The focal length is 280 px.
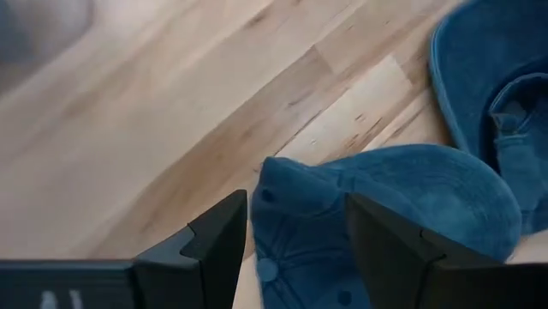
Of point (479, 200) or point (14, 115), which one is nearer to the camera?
point (14, 115)

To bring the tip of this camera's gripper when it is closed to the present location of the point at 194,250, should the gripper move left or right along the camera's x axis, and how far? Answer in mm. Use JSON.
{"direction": "left", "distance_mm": 28}

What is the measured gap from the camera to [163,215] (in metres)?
0.19

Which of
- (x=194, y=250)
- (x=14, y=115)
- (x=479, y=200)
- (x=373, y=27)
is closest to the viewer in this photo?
(x=194, y=250)

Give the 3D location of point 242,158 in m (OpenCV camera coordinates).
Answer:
(-0.025, 0.001, 0.207)

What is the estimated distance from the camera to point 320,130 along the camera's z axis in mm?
220

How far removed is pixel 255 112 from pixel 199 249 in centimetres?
15.6

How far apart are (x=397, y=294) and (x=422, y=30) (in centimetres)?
24.5

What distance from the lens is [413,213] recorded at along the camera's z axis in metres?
0.19

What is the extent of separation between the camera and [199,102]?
199 mm

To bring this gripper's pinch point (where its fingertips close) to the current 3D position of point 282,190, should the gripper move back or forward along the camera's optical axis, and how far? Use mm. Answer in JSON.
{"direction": "forward", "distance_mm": 73}

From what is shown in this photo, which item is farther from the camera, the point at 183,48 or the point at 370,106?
the point at 370,106

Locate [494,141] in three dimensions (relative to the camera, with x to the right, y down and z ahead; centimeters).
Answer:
(18.2, -1.3, 22.8)

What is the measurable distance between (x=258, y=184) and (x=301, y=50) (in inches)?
4.31

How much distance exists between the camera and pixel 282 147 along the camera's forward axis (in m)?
0.21

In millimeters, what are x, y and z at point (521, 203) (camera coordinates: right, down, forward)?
(198, 38, 221)

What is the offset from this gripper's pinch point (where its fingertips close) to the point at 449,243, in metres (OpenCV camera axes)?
(0.032, 0.002, -0.042)

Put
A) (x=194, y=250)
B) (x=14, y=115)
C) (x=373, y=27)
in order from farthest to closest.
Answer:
(x=373, y=27) > (x=14, y=115) > (x=194, y=250)

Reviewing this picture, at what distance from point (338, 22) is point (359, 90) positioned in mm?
57

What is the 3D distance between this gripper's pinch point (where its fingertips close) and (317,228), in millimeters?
82

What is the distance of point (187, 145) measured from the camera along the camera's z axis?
0.20m

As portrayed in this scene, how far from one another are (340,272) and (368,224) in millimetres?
118

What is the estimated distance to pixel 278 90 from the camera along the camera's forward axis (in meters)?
0.21

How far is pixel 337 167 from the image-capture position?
20.3 centimetres

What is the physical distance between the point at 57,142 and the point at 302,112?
0.17 m

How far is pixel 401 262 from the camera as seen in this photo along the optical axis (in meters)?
0.07

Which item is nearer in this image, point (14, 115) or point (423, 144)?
point (14, 115)
